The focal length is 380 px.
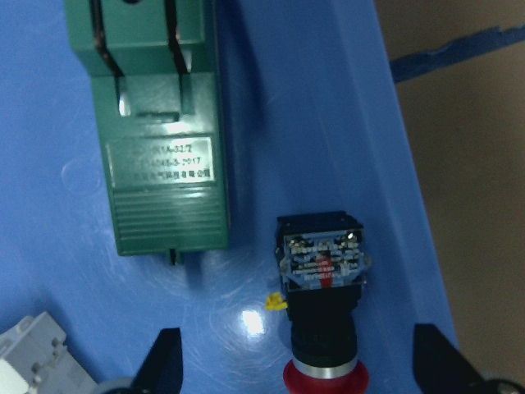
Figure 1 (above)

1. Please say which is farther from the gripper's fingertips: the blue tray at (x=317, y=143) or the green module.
green module
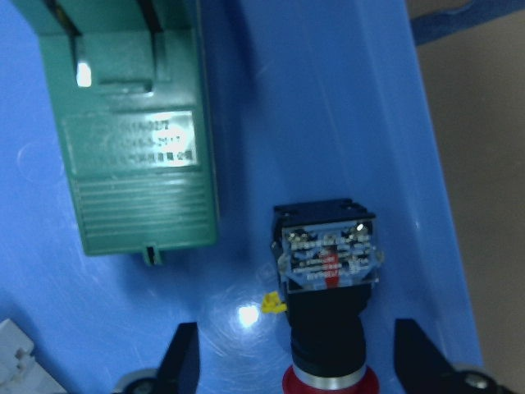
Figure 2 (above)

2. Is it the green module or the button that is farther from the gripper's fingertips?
green module
